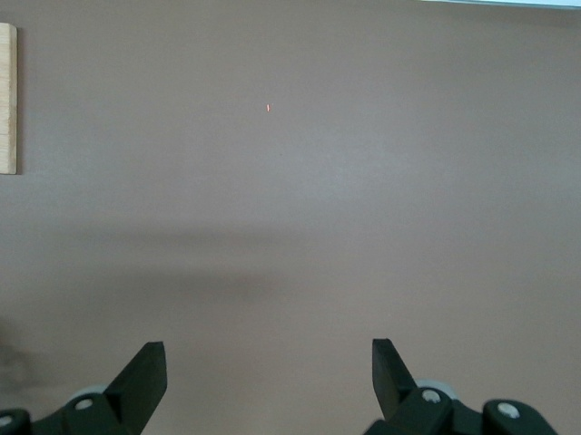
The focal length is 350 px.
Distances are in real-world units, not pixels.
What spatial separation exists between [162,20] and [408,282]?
601mm

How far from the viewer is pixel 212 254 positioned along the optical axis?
1.948 feet

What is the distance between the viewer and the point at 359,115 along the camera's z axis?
58.5 cm

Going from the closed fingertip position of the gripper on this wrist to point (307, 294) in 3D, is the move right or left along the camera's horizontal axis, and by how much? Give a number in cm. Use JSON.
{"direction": "right", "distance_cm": 3.6}

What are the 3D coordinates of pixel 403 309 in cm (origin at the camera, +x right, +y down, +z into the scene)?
(19.1, 15.7, 60.5)

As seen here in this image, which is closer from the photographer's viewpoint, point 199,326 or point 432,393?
point 432,393

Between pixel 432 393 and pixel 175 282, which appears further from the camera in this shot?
pixel 175 282

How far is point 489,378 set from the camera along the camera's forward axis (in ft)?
2.01

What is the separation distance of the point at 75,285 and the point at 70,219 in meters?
0.11

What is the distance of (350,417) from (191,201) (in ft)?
1.53

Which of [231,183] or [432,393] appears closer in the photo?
[432,393]

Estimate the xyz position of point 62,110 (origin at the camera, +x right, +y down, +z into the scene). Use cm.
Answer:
(-38.2, -18.1, 57.6)

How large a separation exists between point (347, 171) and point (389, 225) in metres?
0.12

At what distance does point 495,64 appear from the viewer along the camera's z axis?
0.58 meters

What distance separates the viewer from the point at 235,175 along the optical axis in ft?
1.93

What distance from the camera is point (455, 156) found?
0.59 meters

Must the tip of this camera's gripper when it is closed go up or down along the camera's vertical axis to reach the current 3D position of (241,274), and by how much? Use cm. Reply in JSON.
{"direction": "down", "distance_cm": 3.4}

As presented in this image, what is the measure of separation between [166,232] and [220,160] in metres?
0.15

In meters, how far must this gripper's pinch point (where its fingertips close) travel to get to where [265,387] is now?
0.50

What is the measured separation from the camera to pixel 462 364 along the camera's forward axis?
612mm

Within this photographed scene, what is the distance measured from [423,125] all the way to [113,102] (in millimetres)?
517

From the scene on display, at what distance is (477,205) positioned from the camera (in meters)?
0.60

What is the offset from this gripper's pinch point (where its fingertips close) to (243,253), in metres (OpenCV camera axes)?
(-0.072, -0.002, 0.430)

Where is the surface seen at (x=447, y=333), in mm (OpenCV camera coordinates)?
(269, 199, 608)

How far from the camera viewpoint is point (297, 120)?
0.58 m
